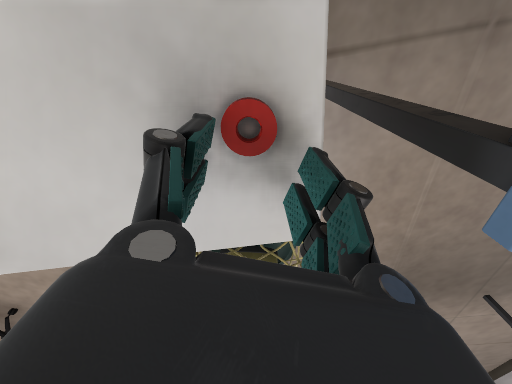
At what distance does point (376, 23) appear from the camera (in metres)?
0.679

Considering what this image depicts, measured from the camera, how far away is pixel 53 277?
4.884ft

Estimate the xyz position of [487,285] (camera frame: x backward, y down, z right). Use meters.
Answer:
(-1.626, 0.781, 1.934)

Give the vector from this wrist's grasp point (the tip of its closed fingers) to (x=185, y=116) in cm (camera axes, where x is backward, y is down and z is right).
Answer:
(-1.1, -4.3, -4.9)

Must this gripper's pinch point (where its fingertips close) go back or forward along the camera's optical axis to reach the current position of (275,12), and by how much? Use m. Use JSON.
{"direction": "back", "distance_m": 0.020}

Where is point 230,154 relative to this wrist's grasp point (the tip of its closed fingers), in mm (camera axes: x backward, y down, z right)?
(-28, -19, -19)

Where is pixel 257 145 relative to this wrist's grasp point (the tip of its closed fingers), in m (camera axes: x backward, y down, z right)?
(-0.015, -0.024, 0.003)

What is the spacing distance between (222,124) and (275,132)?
0.038m

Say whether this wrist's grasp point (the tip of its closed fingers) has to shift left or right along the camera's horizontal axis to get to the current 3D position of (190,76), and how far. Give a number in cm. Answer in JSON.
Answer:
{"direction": "left", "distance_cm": 4.1}

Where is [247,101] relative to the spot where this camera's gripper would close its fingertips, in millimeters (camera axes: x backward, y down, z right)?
(1, -48, -4)

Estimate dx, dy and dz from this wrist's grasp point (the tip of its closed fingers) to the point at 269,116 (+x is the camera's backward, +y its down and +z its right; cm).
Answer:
(-0.4, -4.1, 1.1)

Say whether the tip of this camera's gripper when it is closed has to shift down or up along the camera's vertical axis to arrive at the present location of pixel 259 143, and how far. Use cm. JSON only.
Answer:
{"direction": "up", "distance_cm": 2.5}

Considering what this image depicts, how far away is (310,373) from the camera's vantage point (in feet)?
0.088

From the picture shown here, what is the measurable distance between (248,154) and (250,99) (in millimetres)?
38

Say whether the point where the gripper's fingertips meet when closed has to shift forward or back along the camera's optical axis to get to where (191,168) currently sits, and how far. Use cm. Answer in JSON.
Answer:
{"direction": "back", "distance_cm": 3.7}

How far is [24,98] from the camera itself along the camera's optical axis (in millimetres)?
132

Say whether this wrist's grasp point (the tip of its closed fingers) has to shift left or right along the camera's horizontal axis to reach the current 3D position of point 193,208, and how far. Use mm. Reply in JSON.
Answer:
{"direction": "left", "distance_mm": 58}

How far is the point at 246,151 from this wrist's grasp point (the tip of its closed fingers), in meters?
0.027

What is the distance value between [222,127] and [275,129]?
0.037 metres

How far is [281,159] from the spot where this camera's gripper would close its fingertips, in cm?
4.1
